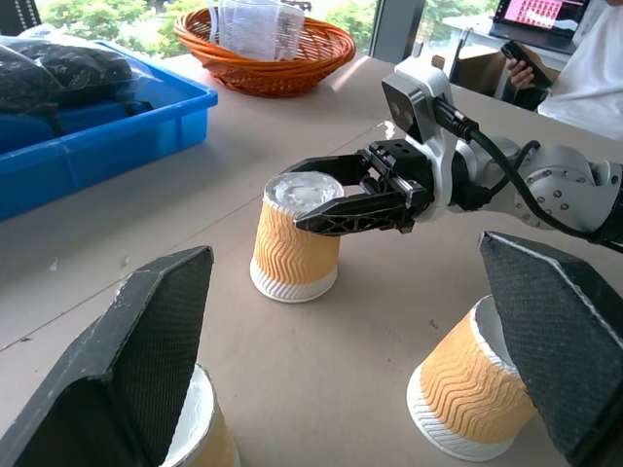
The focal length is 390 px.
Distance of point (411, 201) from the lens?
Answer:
25.5 centimeters
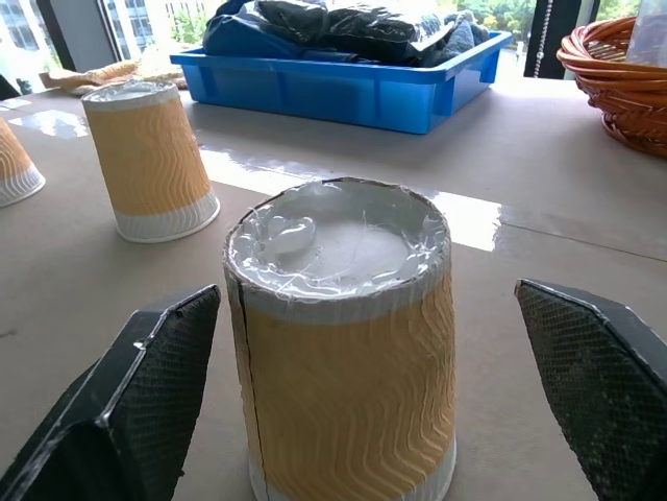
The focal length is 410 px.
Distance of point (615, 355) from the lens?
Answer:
6.6 centimeters
